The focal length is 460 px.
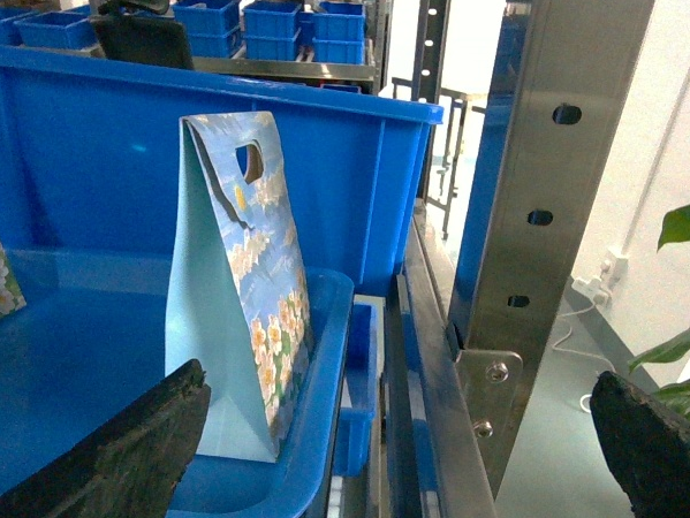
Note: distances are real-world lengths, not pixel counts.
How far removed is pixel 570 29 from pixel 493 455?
0.259 metres

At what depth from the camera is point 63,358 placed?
304 millimetres

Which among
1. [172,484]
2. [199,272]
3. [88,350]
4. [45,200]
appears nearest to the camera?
[172,484]

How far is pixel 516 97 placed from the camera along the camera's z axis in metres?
0.201

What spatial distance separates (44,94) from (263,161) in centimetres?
23.3

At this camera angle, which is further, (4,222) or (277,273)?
(4,222)

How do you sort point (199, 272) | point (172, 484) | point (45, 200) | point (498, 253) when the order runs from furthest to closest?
point (45, 200) > point (498, 253) > point (199, 272) > point (172, 484)

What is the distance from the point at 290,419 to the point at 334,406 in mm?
31

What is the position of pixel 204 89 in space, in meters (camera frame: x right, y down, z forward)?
(-0.104, -0.126, 0.346)

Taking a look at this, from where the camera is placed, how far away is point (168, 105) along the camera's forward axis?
14.02 inches

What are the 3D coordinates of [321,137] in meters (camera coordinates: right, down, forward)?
(-0.018, -0.095, 0.363)

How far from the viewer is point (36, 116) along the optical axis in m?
0.363

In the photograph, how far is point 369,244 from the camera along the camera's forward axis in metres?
0.397

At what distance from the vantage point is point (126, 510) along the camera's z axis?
70mm

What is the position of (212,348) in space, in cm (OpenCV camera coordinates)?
(-5.8, 3.9, 20.1)

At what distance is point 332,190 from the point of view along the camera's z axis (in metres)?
0.377

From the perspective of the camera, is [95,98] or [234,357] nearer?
[234,357]

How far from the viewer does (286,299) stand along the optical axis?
0.826ft

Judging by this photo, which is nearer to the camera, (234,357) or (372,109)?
(234,357)

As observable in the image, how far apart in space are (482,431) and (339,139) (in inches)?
9.35

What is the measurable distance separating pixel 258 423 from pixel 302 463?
3.6cm

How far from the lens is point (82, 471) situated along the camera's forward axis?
0.220 feet

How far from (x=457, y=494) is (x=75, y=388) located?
23.0 centimetres
